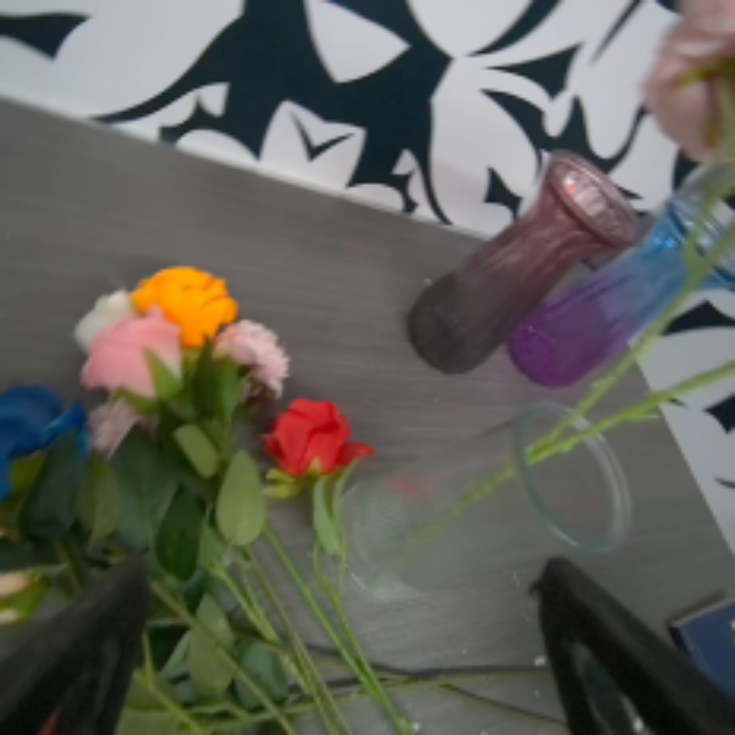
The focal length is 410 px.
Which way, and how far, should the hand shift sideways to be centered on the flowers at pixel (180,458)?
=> 9.9 cm to the left
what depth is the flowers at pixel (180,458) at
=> 26.4 cm
